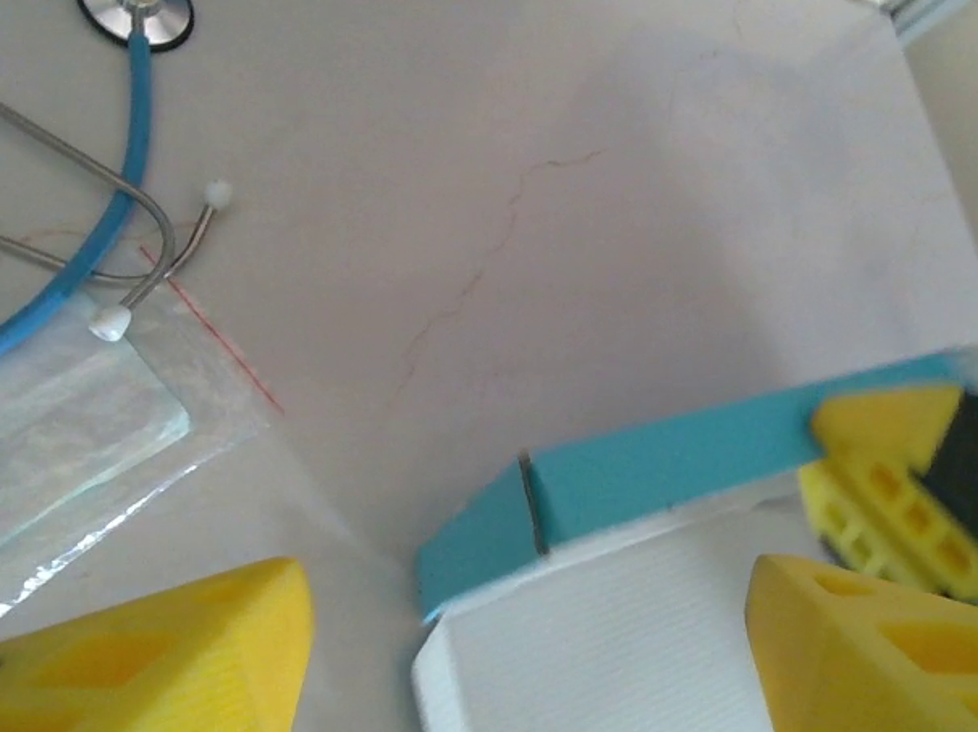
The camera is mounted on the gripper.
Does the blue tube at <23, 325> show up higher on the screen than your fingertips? yes
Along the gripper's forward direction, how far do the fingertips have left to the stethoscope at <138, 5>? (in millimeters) roughly 248 mm
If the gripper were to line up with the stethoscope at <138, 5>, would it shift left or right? left
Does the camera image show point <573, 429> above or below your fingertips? above
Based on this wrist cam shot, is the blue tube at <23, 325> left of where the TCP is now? yes
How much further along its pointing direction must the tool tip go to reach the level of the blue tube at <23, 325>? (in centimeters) roughly 13.3 cm
